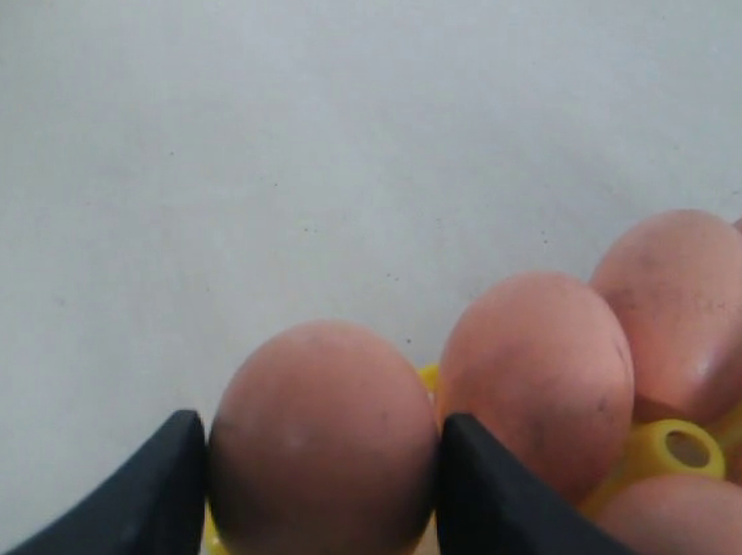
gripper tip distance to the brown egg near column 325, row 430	0.022 metres.
